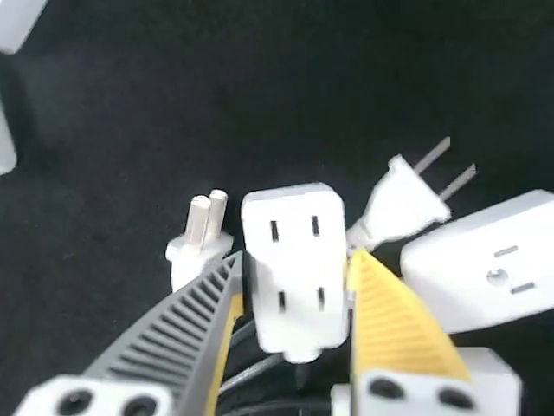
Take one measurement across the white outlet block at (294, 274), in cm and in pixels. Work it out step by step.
Physical size: about 2.7 cm
Endpoints: (251, 280), (345, 268)
Size in the image = sqrt((345 - 251)^2 + (280 - 268)^2) = 95 px
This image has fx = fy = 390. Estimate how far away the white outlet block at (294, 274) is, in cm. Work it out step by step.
Distance = focal length * physical size / size in the image = 390 * 2.7 / 95 = 11.1 cm
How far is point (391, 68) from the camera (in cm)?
13.4
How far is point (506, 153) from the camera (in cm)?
13.5
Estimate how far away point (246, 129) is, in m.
0.136
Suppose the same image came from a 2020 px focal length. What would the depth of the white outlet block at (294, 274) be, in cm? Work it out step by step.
Distance = focal length * physical size / size in the image = 2020 * 2.7 / 95 = 57.4 cm
